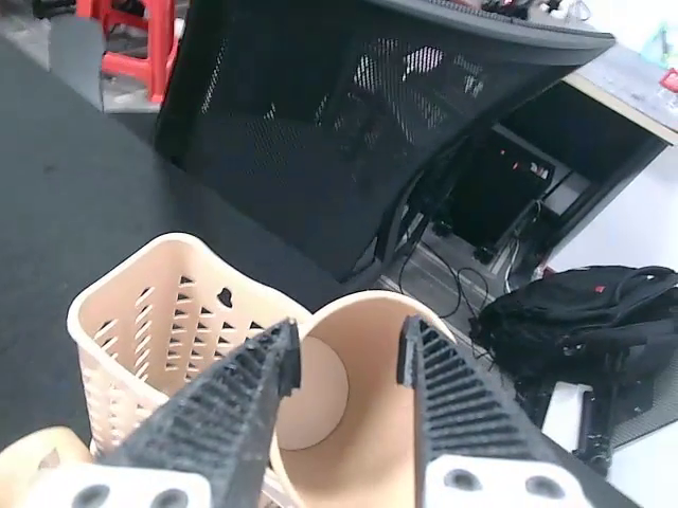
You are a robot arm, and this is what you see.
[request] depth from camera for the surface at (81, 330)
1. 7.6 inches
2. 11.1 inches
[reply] 1.
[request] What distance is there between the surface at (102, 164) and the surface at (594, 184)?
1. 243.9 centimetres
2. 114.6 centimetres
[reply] 2.
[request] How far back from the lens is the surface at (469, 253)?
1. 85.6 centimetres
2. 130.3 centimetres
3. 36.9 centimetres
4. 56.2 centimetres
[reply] 2.
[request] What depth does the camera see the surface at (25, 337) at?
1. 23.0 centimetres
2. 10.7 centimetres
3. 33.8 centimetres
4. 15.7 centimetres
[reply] 3.
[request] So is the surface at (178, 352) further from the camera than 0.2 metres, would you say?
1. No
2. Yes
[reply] 2.
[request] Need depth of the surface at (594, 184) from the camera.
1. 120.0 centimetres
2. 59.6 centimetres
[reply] 1.
